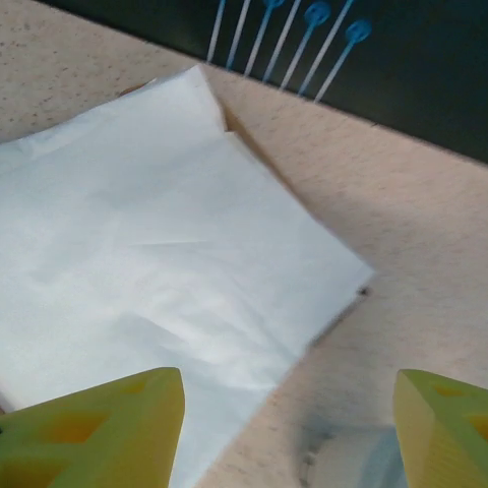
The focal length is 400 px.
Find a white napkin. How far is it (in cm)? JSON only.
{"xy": [145, 246], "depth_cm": 24.7}
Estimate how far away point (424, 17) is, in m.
0.304
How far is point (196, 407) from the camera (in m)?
0.220
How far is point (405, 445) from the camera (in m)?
0.086
